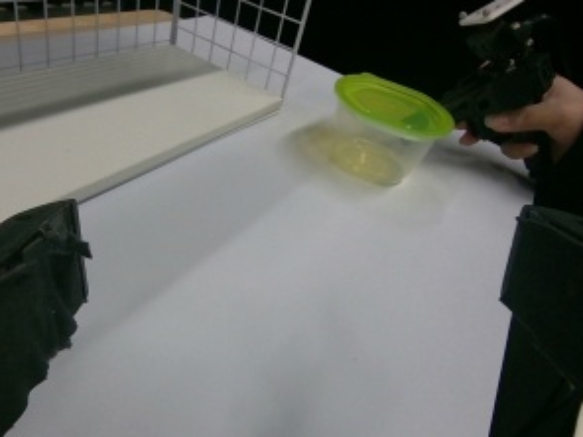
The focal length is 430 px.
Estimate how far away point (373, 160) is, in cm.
36.9
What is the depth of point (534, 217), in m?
0.079
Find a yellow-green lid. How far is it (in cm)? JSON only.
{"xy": [390, 105], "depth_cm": 39.7}
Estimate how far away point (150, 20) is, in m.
0.585
